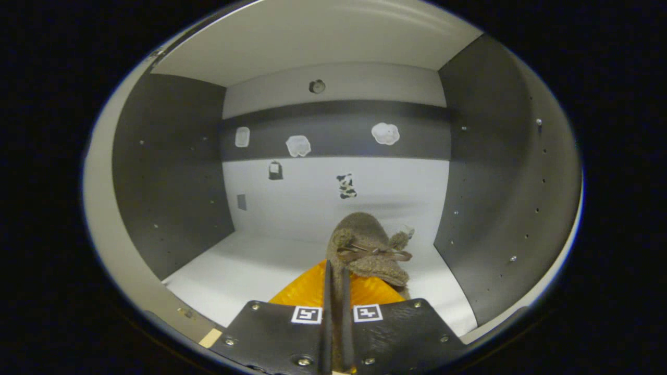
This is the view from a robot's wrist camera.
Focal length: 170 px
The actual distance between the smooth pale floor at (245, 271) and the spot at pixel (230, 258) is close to 6.3 cm.
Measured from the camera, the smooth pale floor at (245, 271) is 25.0 cm away.
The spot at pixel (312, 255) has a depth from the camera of 32.0 cm.
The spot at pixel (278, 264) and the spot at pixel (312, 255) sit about 7.5 cm from each other.
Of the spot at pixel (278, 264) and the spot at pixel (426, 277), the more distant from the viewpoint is the spot at pixel (278, 264).
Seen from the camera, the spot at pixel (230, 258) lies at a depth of 28.1 cm.
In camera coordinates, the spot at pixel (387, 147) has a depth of 28.8 cm.
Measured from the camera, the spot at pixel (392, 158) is 29.2 cm away.
